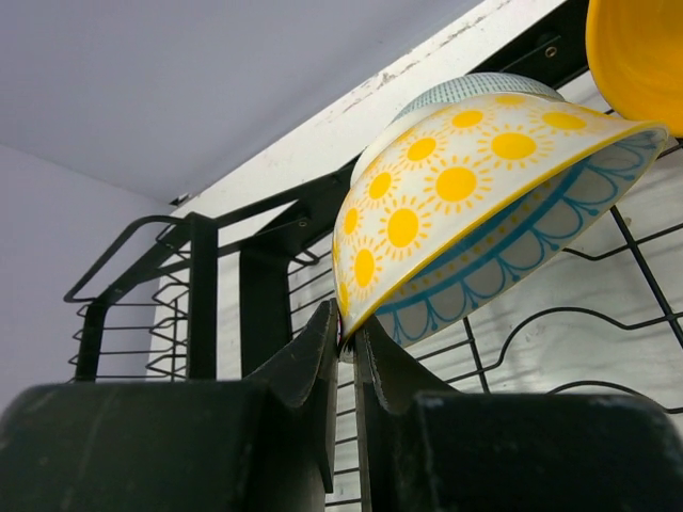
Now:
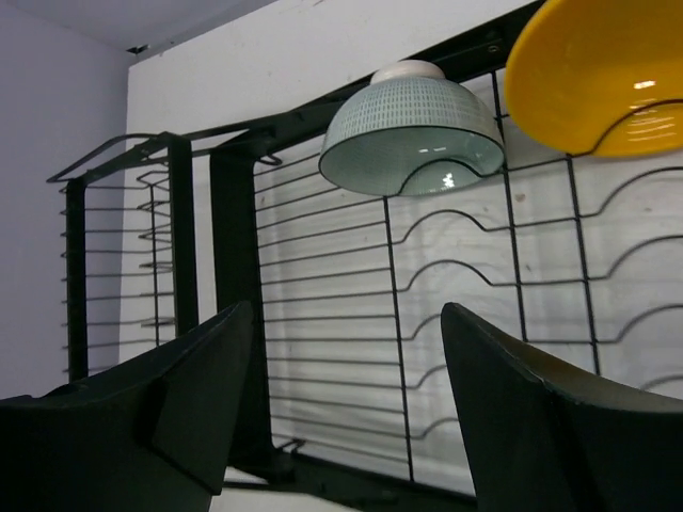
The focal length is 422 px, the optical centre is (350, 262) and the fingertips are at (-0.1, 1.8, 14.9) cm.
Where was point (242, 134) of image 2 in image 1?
[275, 219]
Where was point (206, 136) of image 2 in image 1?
[237, 220]
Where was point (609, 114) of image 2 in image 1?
out of view
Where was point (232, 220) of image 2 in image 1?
[263, 328]
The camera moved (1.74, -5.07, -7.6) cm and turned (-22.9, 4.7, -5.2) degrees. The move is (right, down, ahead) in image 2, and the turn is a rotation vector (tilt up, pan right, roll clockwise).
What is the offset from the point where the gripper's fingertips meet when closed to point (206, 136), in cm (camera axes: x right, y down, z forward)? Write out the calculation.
Match in image 1: (237, 220)
Lens distortion: small
Corrected for the turn = (237, 220) rotated by (22.9, -4.7, 5.2) degrees = (193, 14)
Parallax in y = 14 − 136 = -122 px
Pixels from centre = 14 − 262 = -248 px
Depth = (focal length × move down − pixels from centre × move ahead) / parallax = (422 × (-5.07) − (-248) × (-7.6)) / (-122) = (-2139.54 − 1884.8) / (-122) = -4024.34 / (-122) = 33.0 cm
Right of the camera ≈ -11.3 cm
Down from the camera ≈ -10.0 cm
Offset = (right, down, depth) − fingertips = (-11.3, -10.0, 33.0) − (-0.1, 1.8, 14.9) = (-11.2, -11.8, 18.1) cm
Between the fingers? no
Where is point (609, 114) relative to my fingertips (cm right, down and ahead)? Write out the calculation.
Match in image 1: out of view, so can't triangulate
Depth ≈ 22.5 cm
Right of the camera ≈ 14.1 cm
Down from the camera ≈ -8.0 cm
Offset = (right, down, depth) − fingertips = (14.1, -8.0, 22.5) − (-0.1, 1.8, 14.9) = (14.2, -9.8, 7.6) cm
Between the fingers? no
